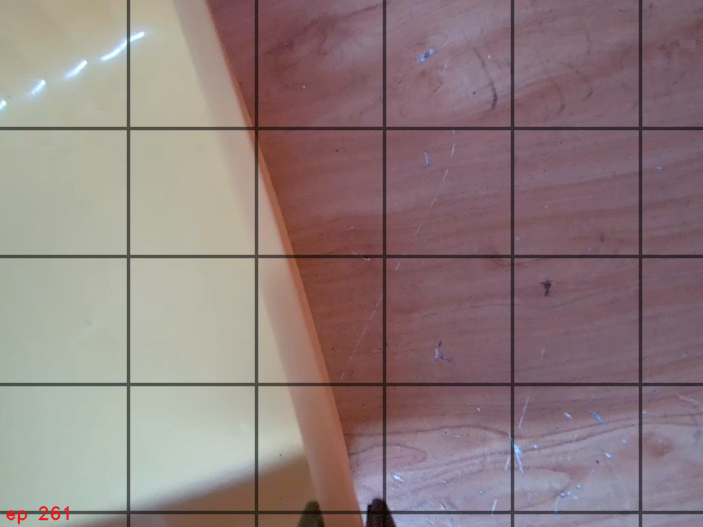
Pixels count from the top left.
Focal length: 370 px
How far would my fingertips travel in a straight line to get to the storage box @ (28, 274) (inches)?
The gap is 6.5in.
